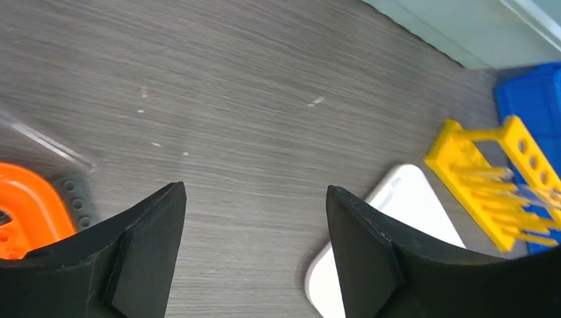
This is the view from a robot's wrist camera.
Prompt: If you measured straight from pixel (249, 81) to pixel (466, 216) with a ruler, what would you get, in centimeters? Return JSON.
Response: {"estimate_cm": 39.8}

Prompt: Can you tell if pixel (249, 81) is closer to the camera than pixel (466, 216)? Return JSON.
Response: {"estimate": true}

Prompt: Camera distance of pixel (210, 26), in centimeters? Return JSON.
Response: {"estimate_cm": 32.6}

